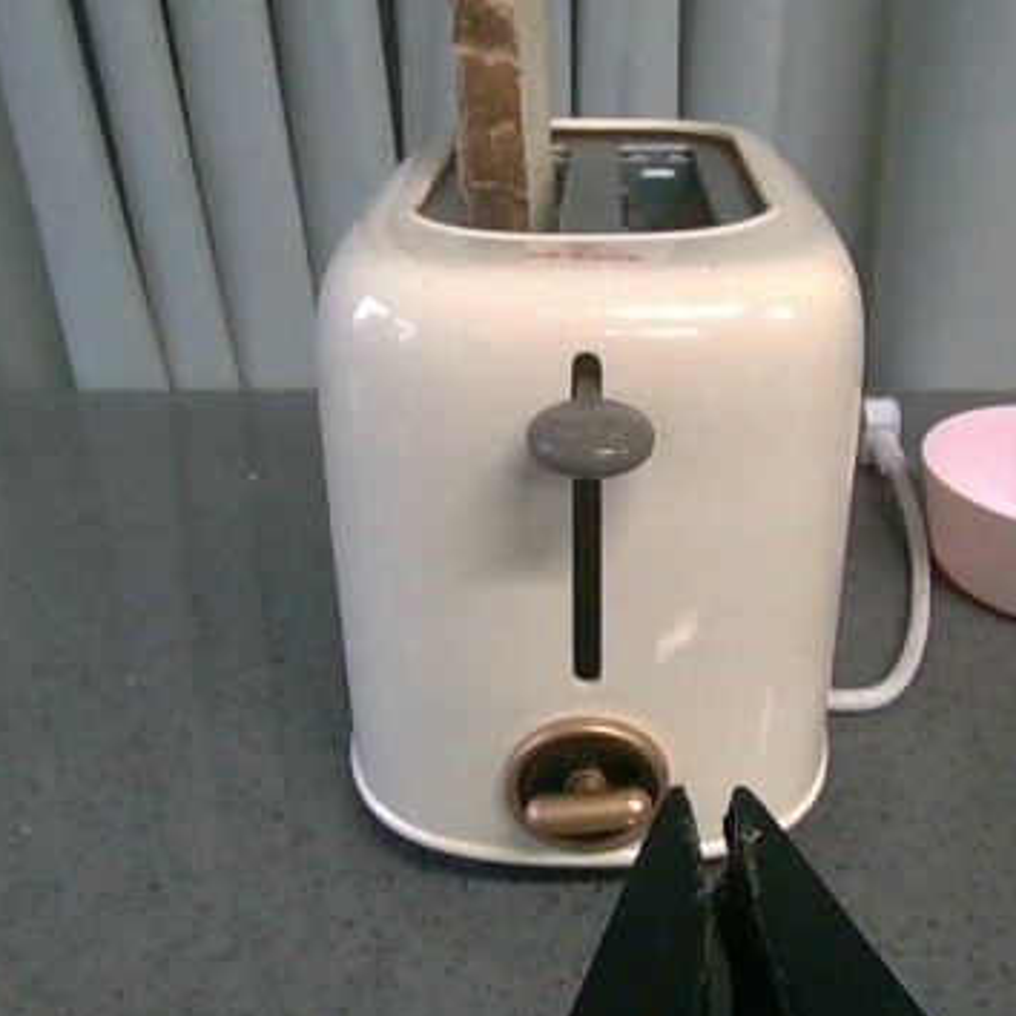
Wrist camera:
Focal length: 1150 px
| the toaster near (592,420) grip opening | 11.6 cm |
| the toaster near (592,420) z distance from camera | 21.2 cm |
